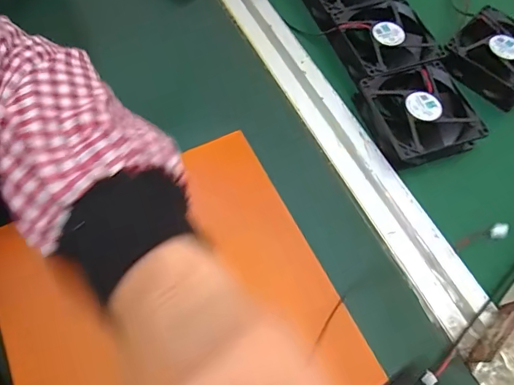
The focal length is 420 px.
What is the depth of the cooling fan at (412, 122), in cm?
35.8
